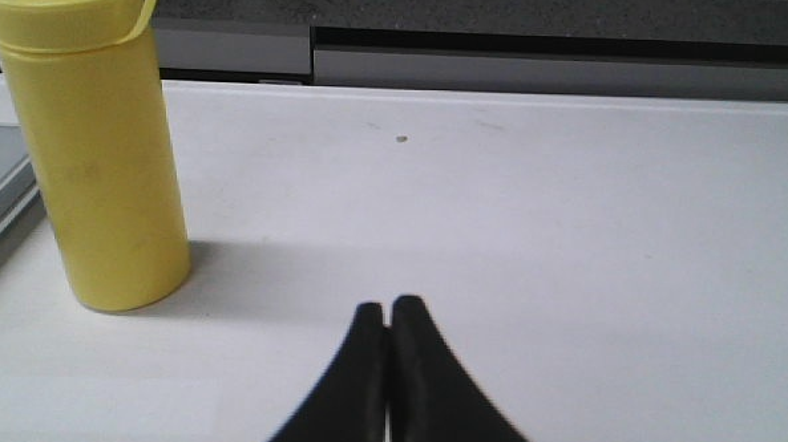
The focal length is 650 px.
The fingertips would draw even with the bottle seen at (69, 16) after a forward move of 162 mm.
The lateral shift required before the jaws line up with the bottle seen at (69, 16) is 128 mm to the left.
